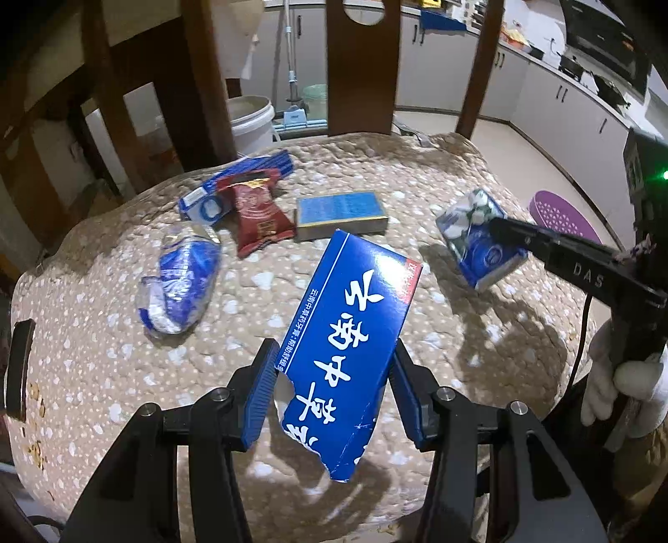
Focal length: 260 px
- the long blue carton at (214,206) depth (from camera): 228 mm
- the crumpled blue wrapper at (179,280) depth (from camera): 171 mm
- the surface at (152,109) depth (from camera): 883 mm
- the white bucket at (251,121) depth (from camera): 641 mm
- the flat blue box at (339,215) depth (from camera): 234 mm
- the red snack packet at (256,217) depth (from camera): 219 mm
